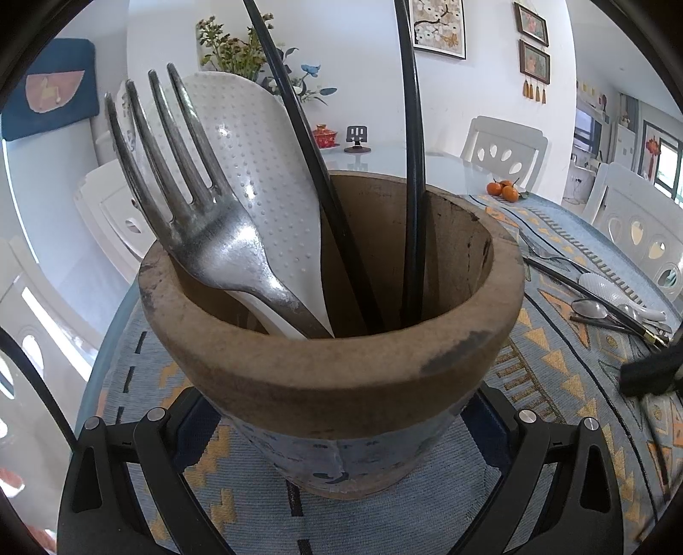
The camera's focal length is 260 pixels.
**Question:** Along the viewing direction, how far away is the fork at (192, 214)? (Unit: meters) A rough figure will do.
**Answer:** Close to 0.06 m.

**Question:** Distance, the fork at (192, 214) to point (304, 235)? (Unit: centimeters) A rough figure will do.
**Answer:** Somewhere around 4 cm.

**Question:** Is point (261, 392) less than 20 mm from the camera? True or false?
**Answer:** False

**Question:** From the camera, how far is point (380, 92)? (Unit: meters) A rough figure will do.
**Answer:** It's roughly 0.75 m from the lens.

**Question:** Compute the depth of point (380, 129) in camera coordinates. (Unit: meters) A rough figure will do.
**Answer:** Approximately 0.85 m.

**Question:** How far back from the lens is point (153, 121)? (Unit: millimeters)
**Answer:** Maybe 47 mm.

